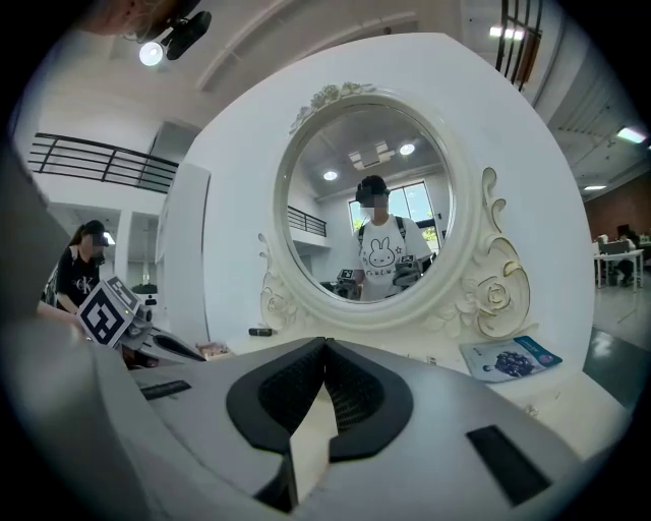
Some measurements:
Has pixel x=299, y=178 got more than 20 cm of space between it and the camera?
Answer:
Yes
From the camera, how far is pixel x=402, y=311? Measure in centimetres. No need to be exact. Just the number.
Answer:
26
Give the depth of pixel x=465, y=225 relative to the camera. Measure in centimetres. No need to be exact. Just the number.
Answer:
20
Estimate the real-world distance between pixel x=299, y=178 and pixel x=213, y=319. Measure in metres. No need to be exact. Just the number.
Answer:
0.90
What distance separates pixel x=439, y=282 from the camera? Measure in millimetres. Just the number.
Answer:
226
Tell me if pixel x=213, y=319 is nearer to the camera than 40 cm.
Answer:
No
